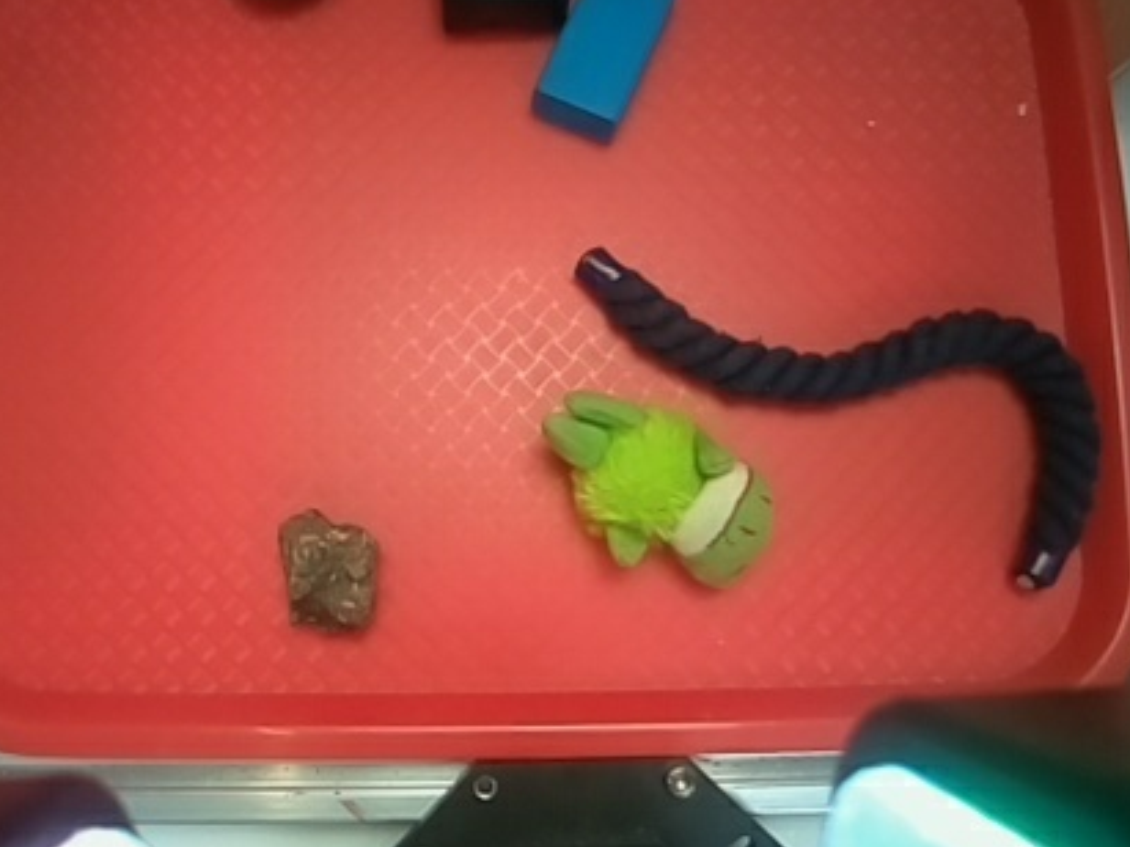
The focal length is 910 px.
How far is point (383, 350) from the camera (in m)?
0.295
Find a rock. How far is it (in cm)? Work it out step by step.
Position in the image: (328, 565)
Edges: (328, 518), (328, 631)
Apparent size = 631 - 518 = 113 px
Actual size ≈ 3.5 cm
Distance = focal length * actual size / apparent size = 910 * 3.5 / 113 = 28.2 cm
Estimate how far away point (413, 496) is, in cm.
29.1
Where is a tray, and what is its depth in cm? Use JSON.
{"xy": [166, 254], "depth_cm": 29.6}
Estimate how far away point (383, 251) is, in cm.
29.7
